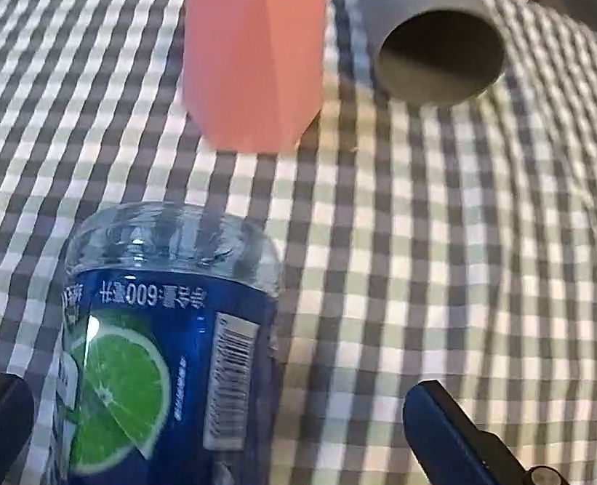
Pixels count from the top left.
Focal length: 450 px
Operator: Not the pixel distance, the real one: how far is the counter at (474, 272) from the pink cup at (257, 32) in centimeters? Leave out the unit.
Robot: 13.5
Operator: Check if the pink cup at (257, 32) is closer to camera than the counter at (474, 272).
Robot: yes
Operator: Is the blue bottle at (162, 402) nearer the camera than the spot at pixel (518, 465) is?
Robot: no
Operator: Which is closer: the spot at pixel (153, 398), the spot at pixel (490, 270)?
Robot: spot at pixel (153, 398)
Operator: How far from the camera would you say the spot at pixel (121, 337) is in centimeters? Leave out the unit.
Robot: 10.2
Operator: In this image, is the spot at pixel (78, 83) over 10 centimetres away from the camera?
Robot: yes
Operator: How far off is the spot at pixel (224, 81) from whoever took this picture in centimeters? Leave out the unit.
Robot: 16.7
